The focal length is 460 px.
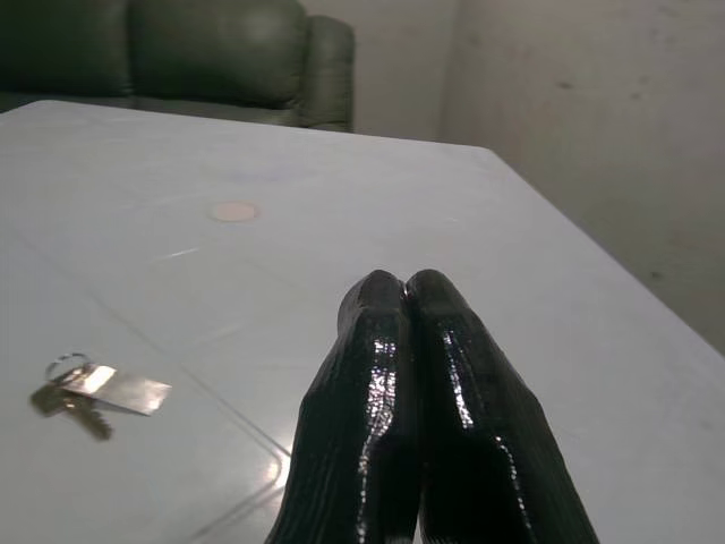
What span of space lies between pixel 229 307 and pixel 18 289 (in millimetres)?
143

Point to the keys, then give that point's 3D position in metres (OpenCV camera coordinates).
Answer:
(85, 391), at (-0.145, 0.065, 0.240)

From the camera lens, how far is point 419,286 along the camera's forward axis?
9.1 centimetres

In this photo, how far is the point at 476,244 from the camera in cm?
45.0

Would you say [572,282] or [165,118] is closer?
[572,282]

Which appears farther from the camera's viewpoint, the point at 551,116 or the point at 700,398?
the point at 551,116

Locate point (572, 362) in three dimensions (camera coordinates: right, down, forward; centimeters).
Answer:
(14.3, 6.4, 30.6)

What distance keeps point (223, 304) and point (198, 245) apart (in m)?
0.093

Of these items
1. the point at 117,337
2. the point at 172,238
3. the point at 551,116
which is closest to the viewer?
the point at 117,337

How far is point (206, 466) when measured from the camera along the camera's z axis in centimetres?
21.2

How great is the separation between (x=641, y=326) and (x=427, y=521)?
0.353 m

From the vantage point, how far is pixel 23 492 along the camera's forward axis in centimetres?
19.4

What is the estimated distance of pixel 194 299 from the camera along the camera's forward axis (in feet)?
1.056

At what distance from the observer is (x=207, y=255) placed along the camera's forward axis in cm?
37.9

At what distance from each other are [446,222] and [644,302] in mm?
197

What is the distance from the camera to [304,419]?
0.063 metres

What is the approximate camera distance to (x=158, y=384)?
0.822 ft

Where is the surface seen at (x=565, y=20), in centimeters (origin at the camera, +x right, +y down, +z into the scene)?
(38.1, -45.7, 84.1)
